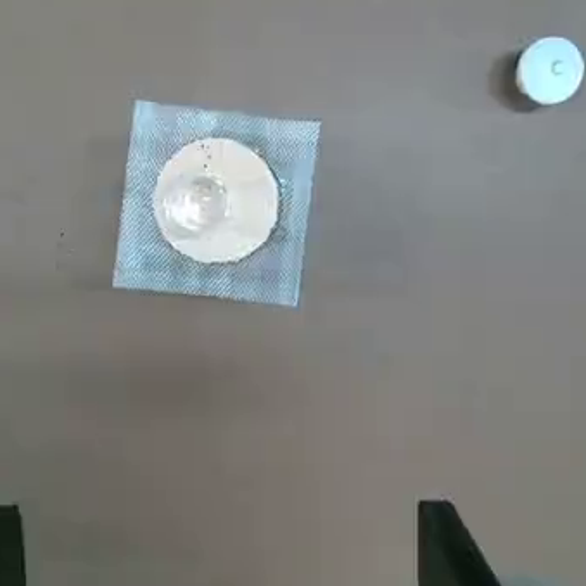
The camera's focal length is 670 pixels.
Tell me: right or left, which direction moves the gripper toward the round beige disc?
Left.
Which direction, right or left, takes the gripper closer to the gauze square?
Right.
